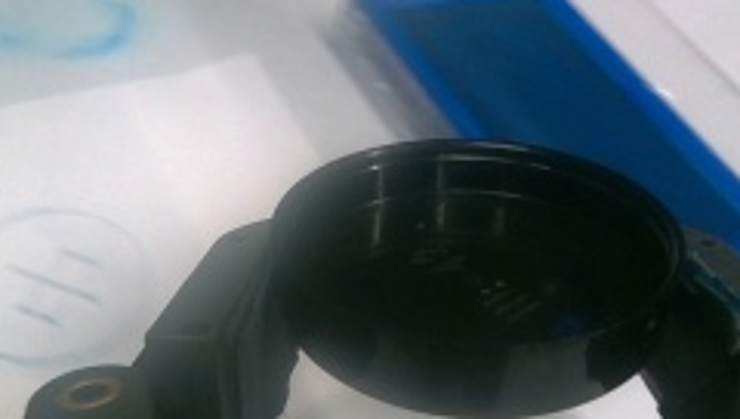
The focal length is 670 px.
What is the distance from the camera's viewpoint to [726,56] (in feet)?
0.951

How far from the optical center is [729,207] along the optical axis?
199 millimetres

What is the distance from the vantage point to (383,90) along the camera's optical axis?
212 mm

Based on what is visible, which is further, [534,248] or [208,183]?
[208,183]

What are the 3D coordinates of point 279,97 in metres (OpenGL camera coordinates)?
(-0.026, 0.033, -0.202)

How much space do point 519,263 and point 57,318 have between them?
0.333 ft

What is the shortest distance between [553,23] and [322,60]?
8.5cm

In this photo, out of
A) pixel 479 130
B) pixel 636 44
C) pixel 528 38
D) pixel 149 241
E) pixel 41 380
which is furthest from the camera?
pixel 636 44

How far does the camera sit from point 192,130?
18.5 cm

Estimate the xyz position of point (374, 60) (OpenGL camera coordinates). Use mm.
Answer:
(2, 46, -213)

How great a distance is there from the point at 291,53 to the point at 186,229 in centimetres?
7.6

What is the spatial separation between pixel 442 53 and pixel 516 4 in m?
0.048

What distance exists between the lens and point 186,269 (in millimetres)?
158

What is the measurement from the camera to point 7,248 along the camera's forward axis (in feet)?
0.494

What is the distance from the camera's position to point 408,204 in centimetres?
10.1

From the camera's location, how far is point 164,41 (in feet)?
0.671

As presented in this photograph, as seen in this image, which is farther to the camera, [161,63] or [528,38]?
[528,38]

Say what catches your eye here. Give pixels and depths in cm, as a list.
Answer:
- glossy black plastic cap (473, 278): 9.0 cm
